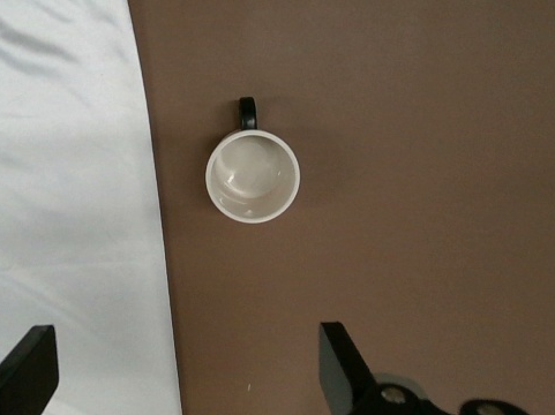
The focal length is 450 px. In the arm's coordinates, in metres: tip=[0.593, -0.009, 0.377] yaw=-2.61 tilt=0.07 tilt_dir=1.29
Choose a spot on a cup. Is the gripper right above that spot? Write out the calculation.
Cup: at (253, 172)
Going straight down, the gripper lands at: (221, 167)
Gap right in the image ~ 0.038 m
Gap up in the image ~ -0.007 m
Image right, in the arm's axes = (cos(yaw), sin(yaw)) = (cos(-2.61), sin(-2.61)) = (-0.862, -0.507)
Image up, in the arm's axes = (-sin(yaw), cos(yaw)) = (0.507, -0.862)
Move = gap right * image right + gap up * image up = 0.038 * (-0.862, -0.507) + (-0.007) * (0.507, -0.862) = (-0.036, -0.013) m
Target = tip + move = (0.593, -0.009) + (-0.036, -0.013) = (0.557, -0.022) m
Distance to move = sqrt((-0.036)**2 + (-0.013)**2) = 0.038 m
Lined up (within 0.02 m)? 0.038 >= 0.02, so no
